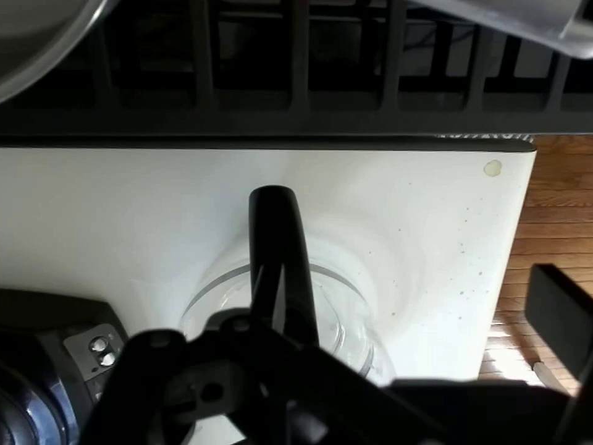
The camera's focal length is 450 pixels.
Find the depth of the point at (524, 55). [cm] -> It's about 26.8 cm away.
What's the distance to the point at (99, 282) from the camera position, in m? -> 0.323 m or so.
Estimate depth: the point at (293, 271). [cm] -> Around 20.6 cm.
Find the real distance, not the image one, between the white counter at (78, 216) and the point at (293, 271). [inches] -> ~6.7 in
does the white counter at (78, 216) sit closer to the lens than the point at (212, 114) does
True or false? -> false
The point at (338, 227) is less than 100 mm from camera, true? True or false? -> false
